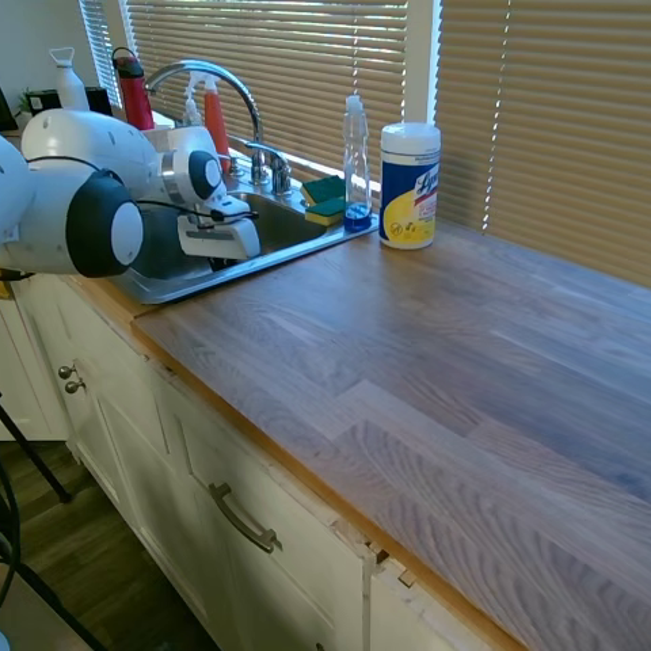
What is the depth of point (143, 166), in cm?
68.8
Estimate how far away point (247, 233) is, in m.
1.020
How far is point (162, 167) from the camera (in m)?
0.898
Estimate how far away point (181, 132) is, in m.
0.951
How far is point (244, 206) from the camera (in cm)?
102.6
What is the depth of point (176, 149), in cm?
92.2
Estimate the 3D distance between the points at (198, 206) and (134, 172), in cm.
32.1
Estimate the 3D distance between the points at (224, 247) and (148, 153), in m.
0.367
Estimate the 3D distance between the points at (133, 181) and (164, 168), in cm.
22.2
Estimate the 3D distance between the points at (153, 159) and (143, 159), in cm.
2.9
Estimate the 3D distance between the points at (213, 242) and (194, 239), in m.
0.057
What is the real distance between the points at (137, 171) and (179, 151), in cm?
24.8
